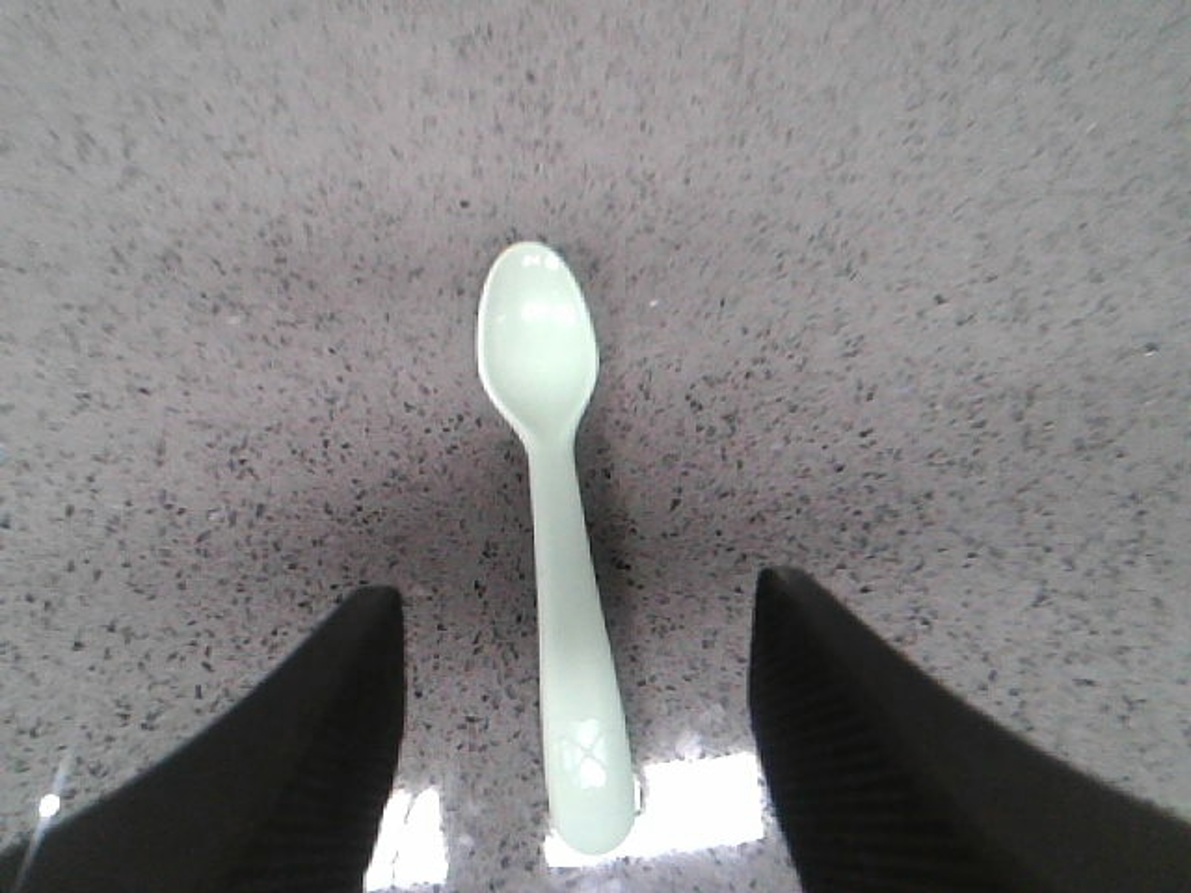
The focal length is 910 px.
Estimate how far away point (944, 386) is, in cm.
26.7
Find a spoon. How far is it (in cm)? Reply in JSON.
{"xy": [535, 335], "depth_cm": 25.3}
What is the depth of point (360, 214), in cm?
26.9
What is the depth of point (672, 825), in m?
0.242
